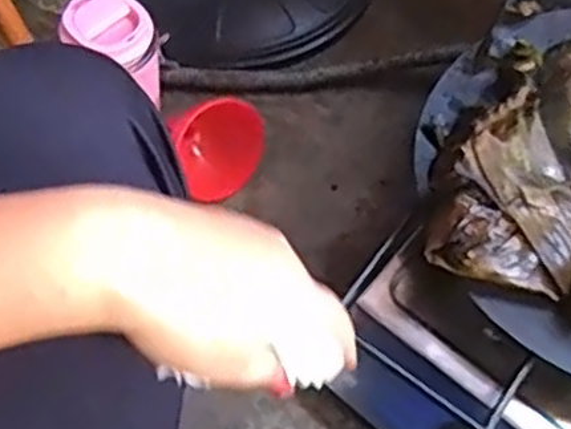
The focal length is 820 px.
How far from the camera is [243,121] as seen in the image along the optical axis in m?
0.815

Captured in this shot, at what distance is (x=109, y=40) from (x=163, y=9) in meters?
0.205

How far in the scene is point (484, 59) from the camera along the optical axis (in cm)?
74.6

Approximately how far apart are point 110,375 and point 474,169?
1.128 ft

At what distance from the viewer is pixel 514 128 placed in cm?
64.0

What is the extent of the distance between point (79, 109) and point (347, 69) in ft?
1.739

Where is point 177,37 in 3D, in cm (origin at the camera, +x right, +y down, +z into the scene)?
(-12.2, -19.9, 90.6)

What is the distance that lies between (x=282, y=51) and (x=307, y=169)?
0.149 m

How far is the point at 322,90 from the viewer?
92.6cm

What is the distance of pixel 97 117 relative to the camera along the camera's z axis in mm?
424

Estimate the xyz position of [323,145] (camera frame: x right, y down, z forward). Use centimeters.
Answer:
(3.9, -7.6, 89.9)

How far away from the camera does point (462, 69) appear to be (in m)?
0.740

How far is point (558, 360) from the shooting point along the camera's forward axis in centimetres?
65.9

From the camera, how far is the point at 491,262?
0.642 metres

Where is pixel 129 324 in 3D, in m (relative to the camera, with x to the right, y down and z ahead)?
(-0.060, 0.042, 0.310)

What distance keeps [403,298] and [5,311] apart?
0.469 m

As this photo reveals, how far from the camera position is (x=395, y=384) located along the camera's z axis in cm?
71.4
